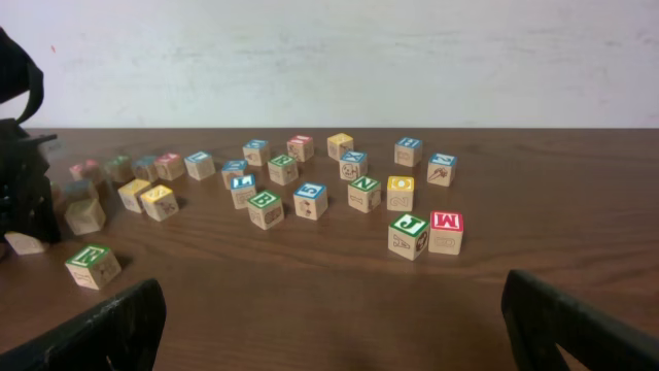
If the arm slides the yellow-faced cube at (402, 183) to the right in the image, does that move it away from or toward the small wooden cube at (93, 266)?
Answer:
Away from
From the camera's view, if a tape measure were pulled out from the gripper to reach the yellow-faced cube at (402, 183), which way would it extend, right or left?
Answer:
Right
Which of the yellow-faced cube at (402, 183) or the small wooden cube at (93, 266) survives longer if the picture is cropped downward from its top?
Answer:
The small wooden cube
